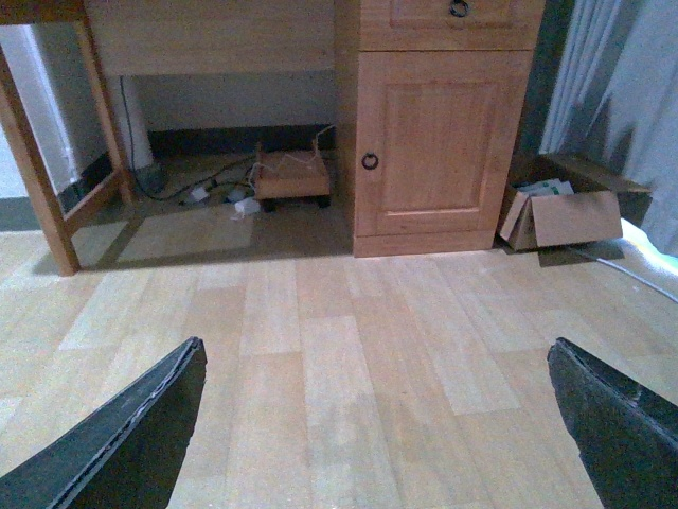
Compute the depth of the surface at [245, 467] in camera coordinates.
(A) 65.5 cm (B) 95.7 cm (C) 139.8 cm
A
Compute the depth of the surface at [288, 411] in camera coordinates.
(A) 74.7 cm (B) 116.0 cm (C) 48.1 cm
A
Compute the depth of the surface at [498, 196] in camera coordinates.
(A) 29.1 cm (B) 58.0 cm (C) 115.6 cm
C
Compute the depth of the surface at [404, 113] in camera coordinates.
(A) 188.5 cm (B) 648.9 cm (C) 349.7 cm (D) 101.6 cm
D
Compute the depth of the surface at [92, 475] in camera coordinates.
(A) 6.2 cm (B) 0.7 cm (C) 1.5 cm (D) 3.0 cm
A
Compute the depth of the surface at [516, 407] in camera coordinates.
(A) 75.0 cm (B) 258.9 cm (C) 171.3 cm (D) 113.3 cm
A
